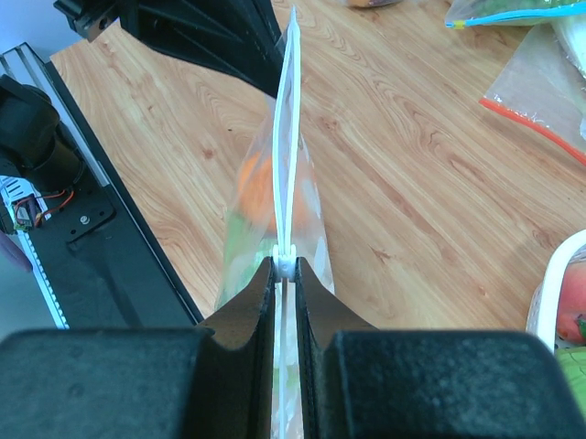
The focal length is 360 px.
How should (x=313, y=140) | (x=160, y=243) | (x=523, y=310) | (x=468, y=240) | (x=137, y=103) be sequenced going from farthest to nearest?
(x=137, y=103) → (x=313, y=140) → (x=160, y=243) → (x=468, y=240) → (x=523, y=310)

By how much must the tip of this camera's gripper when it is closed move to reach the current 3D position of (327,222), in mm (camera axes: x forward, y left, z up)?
(279, -47, 15)

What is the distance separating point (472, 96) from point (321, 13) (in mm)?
277

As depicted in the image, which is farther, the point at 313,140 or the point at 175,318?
the point at 313,140

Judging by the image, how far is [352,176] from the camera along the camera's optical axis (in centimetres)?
45.1

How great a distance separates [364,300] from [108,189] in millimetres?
358

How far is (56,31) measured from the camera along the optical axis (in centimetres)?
61.7

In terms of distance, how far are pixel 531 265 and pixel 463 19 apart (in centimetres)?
32.7

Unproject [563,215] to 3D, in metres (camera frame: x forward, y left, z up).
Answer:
(0.406, -0.319, 0.003)

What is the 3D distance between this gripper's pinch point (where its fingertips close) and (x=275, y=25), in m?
0.11

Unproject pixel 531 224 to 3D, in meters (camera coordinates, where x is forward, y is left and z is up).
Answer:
(0.405, -0.280, -0.008)

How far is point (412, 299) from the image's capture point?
15.06 inches

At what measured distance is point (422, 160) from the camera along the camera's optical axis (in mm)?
451

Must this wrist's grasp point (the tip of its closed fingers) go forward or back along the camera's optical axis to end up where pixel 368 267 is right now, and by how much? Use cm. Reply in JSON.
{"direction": "forward", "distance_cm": 25.2}

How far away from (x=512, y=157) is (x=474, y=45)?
0.20m

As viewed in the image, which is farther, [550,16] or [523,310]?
[550,16]

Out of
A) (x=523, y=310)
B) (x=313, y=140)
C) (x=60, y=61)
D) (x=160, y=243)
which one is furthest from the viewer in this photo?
(x=60, y=61)

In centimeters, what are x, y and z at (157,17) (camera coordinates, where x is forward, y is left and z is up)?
(16.1, 6.0, 9.2)

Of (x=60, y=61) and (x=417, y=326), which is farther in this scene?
(x=60, y=61)

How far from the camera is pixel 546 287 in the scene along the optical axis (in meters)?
0.29

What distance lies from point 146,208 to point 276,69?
345 mm

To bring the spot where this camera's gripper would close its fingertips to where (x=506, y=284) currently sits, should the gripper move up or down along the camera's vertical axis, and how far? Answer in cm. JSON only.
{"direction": "down", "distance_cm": 5.2}

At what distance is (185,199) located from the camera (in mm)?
457

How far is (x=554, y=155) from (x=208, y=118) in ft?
1.50

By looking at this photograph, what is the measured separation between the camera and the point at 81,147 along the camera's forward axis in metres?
0.50

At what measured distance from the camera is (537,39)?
476 millimetres

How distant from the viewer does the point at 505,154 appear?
44.5 cm
